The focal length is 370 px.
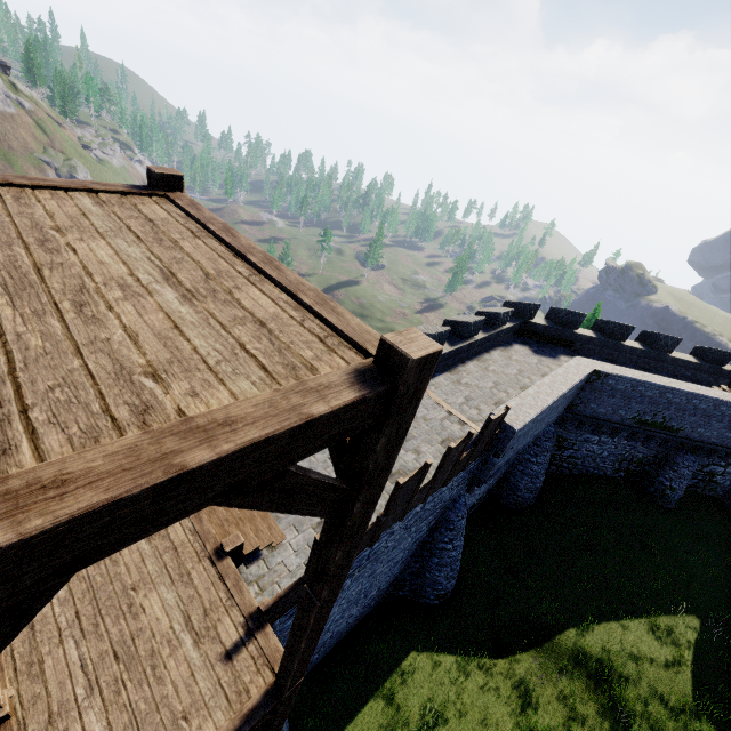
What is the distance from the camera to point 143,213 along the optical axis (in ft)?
12.0

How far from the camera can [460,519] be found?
1352 cm

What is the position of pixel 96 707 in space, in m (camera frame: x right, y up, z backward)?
(-3.54, -4.50, -4.80)

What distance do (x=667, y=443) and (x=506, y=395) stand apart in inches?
470

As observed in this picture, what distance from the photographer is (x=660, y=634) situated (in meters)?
14.5

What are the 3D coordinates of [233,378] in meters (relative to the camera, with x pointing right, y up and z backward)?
(-0.69, -0.07, -1.91)

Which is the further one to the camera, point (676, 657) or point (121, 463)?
point (676, 657)

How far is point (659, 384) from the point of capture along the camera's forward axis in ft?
56.6

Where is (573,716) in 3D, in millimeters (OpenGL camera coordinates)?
(7018, -11824, -12305)

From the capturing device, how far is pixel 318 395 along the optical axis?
188cm

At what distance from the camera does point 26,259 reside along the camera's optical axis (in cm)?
238

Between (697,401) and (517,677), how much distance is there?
588 inches

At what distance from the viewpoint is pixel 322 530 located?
3234 mm

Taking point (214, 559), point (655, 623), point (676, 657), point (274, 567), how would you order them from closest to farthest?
point (214, 559)
point (274, 567)
point (676, 657)
point (655, 623)

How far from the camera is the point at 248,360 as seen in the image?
2072 millimetres

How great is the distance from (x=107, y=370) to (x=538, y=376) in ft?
59.2

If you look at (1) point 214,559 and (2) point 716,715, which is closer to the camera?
(1) point 214,559

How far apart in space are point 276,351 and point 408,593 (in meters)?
16.0

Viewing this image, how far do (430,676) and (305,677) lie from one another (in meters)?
4.37

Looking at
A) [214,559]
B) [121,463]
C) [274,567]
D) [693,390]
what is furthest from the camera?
[693,390]

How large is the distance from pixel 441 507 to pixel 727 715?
11818 mm

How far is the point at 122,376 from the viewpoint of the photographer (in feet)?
5.69

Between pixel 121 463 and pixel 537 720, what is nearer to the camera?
pixel 121 463
